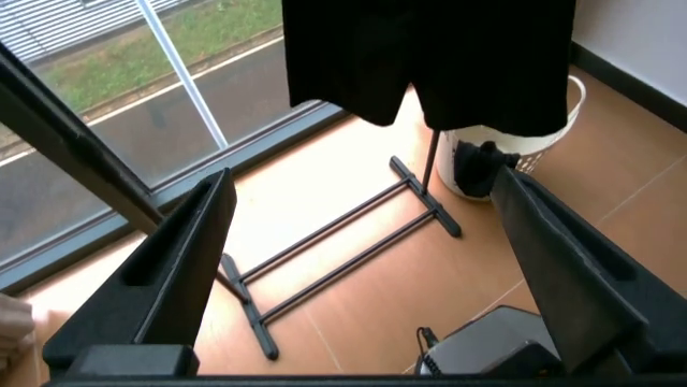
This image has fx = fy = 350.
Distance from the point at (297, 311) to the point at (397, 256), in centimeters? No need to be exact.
40 cm
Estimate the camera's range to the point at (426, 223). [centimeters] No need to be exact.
133 cm
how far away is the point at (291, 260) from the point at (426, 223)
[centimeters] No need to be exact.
53 cm
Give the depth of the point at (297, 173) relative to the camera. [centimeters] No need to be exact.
142 cm
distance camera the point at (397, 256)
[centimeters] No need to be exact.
128 cm
